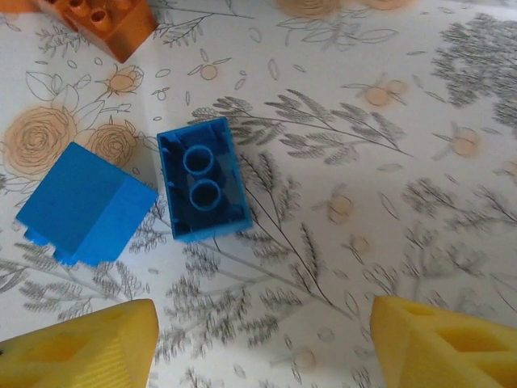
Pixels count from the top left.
Question: Quick one: lateral offset from the jaws to the blue lego at (86, 209)?
Answer: The sideways correction needed to align the end effector with the blue lego at (86, 209) is 69 mm to the left.

Question: How big a vertical shift, in the end effector's frame, aims the gripper at the blue lego at (86, 209)?
Answer: To bring the jaws onto the blue lego at (86, 209) vertically in the wrist view, the gripper should travel 14 mm up.

Question: Project the fingertip-to-blue lego at (86, 209) vector onto the approach axis: how long is it?
Answer: The forward offset of the blue lego at (86, 209) from the gripper's fingertips along the tool axis is 39 mm.

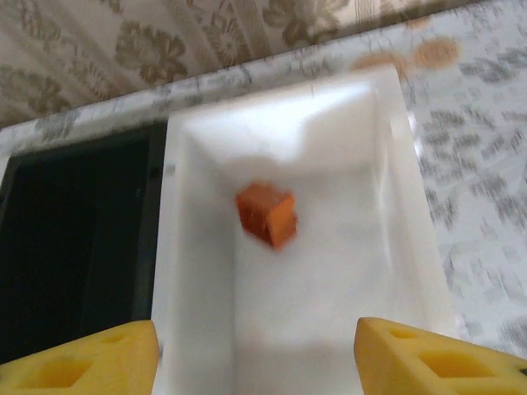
Question: Quick one: lateral offset from the jaws to the diamond-turned brown-orange lego?
Answer: The sideways correction needed to align the end effector with the diamond-turned brown-orange lego is 7 mm to the right.

Question: Project the fingertip-to-diamond-turned brown-orange lego vector onto the approach axis: how long is it?
Answer: The forward offset of the diamond-turned brown-orange lego from the gripper's fingertips along the tool axis is 106 mm.

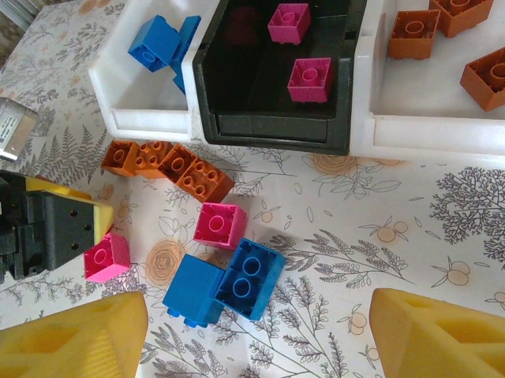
Question: Quick one: lateral offset from the jaws to the blue brick at (251, 276)?
Answer: The sideways correction needed to align the end effector with the blue brick at (251, 276) is 3 mm to the left.

Question: Project the fingertip-to-magenta brick at (288, 25) vector onto the approach axis: how long is it?
Answer: The forward offset of the magenta brick at (288, 25) from the gripper's fingertips along the tool axis is 265 mm.

